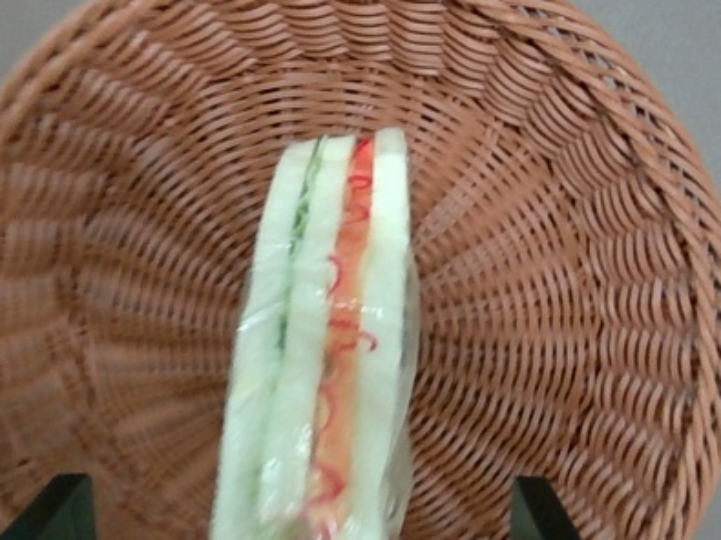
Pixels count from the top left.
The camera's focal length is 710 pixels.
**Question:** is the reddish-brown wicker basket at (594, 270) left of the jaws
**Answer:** no

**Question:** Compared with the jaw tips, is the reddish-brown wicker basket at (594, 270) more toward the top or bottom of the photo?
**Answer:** top

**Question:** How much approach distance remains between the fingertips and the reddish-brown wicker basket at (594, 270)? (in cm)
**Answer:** 11.5 centimeters

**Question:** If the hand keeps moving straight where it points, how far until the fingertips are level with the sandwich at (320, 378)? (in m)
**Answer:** 0.039 meters

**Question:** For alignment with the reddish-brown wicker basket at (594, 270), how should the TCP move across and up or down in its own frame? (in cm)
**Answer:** 10.3 centimeters to the right, 2.9 centimeters up

